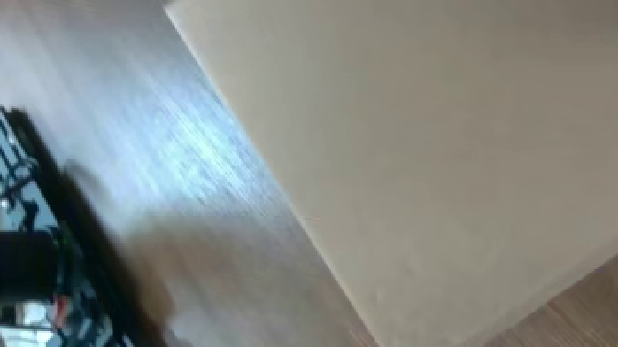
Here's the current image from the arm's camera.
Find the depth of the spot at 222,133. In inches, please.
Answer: Around 16.8 inches.
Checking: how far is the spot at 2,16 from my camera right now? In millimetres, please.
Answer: Around 654 millimetres.
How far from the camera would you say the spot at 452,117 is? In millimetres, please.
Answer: Around 208 millimetres.
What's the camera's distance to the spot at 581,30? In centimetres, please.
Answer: Around 18.3 centimetres.
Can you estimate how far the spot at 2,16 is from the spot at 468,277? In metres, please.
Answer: Around 0.642 metres.
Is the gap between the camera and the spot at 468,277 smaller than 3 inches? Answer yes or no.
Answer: No.
